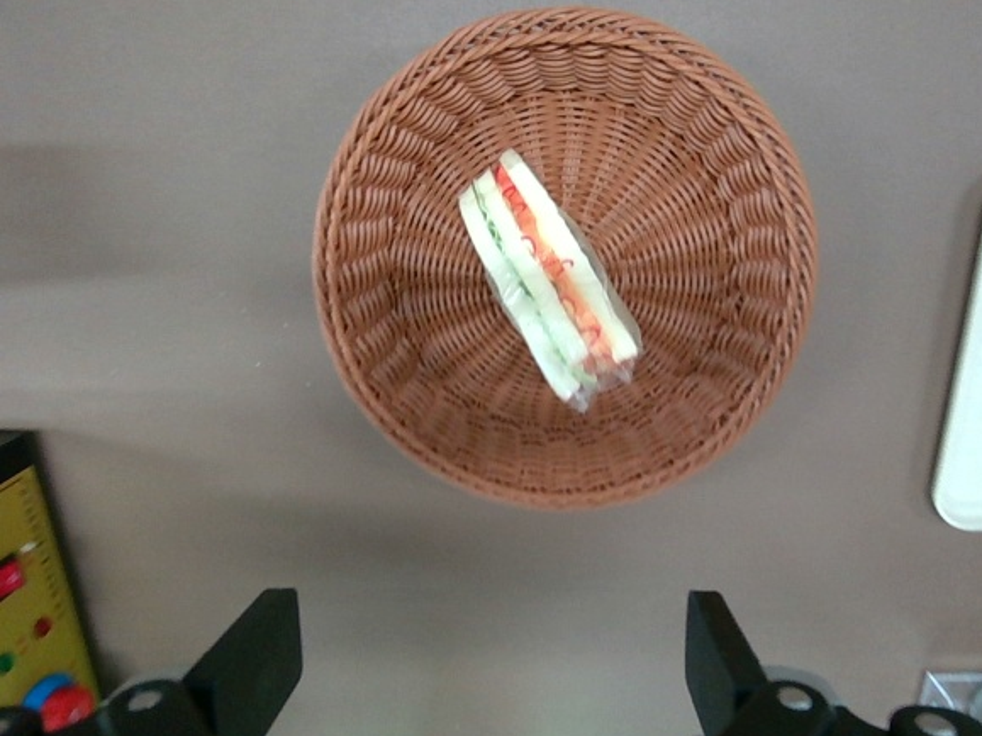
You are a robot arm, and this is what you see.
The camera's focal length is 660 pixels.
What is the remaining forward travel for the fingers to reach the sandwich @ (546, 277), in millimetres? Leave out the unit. 194
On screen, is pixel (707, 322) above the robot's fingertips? yes
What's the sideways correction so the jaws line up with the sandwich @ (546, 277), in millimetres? 13 right
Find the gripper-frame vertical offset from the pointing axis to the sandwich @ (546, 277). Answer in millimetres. 79 up
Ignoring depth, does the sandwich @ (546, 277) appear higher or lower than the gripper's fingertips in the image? higher
